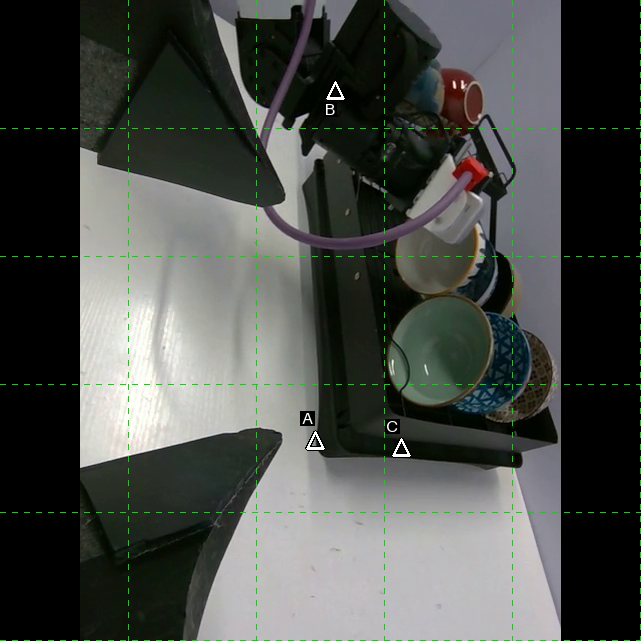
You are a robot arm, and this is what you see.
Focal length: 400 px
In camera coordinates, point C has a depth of 39.3 centimeters.
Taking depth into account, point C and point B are 33.1 centimeters apart.
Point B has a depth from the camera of 32.4 centimeters.
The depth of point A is 40.3 centimeters.
